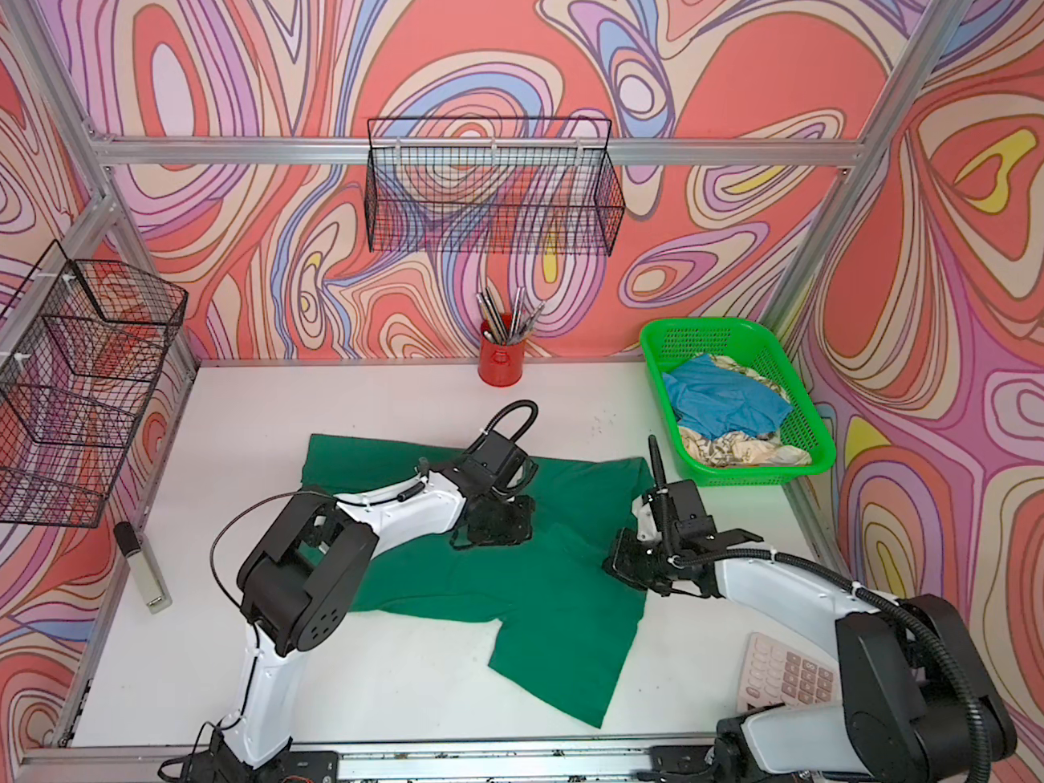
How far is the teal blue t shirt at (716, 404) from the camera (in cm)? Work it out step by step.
Real size ≈ 22.3 cm
Edges: (661, 375), (770, 433)
Size in the image = √((770 − 661)² + (433 − 375)²) = 123 px
Focal length ≈ 590 px
Depth = focal length × real size ÷ size in the image = 590 × 22.3 ÷ 123 = 107.0 cm
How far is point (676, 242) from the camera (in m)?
1.08
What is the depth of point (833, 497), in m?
1.03
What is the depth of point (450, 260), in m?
1.11
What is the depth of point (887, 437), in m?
0.90
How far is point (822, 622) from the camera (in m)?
0.51
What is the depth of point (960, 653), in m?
0.45
